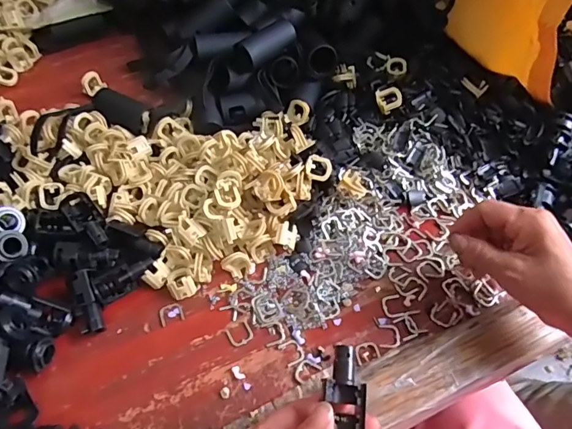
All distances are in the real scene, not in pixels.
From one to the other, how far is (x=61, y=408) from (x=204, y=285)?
0.459ft

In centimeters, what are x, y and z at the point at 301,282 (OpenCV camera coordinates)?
(1.3, 5.8, 40.2)

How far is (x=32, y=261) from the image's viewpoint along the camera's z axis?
390 mm

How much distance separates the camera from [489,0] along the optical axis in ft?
1.53

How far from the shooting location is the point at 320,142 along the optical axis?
1.474 ft

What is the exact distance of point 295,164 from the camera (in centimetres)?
43.2

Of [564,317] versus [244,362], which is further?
[244,362]

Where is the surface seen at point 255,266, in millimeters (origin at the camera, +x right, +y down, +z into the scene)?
(-27, 46, 412)

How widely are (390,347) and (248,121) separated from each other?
0.853 feet

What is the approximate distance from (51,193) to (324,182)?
0.830 ft

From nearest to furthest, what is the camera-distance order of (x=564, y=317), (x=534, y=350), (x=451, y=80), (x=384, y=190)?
(x=564, y=317) → (x=534, y=350) → (x=384, y=190) → (x=451, y=80)

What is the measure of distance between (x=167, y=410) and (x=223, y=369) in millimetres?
50

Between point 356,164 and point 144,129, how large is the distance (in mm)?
220

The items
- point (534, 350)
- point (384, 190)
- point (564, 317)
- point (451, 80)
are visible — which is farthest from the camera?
point (451, 80)

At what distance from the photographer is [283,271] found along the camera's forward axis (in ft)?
1.33

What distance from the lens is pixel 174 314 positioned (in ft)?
1.28

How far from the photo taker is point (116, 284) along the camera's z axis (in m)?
0.40

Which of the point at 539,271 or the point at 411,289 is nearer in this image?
the point at 539,271

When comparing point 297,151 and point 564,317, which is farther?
point 297,151

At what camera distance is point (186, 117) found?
0.48 metres

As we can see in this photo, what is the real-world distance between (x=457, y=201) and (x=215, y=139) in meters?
0.24

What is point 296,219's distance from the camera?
0.42 metres

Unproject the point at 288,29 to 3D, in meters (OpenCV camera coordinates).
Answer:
(0.003, -0.186, 0.472)
